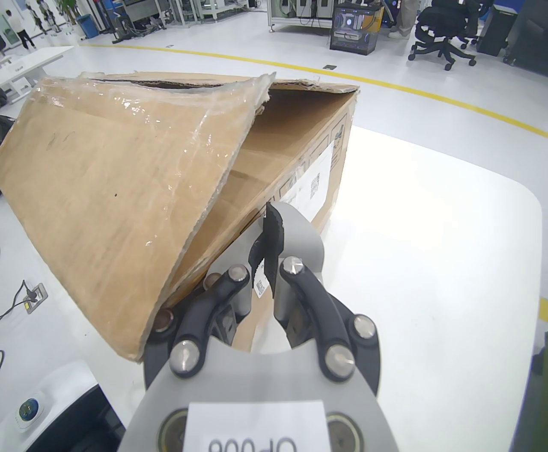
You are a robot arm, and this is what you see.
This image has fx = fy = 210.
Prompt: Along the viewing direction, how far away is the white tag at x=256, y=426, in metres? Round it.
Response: It's roughly 0.04 metres from the lens.

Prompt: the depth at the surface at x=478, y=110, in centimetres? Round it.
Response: About 143 centimetres.

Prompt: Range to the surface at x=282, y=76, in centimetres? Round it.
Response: The depth is 201 centimetres.

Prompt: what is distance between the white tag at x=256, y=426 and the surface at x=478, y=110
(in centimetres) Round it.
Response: My estimate is 235 centimetres.

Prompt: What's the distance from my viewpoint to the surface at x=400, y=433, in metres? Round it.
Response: I'd estimate 0.17 metres.

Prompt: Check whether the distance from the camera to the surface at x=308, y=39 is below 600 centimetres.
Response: yes

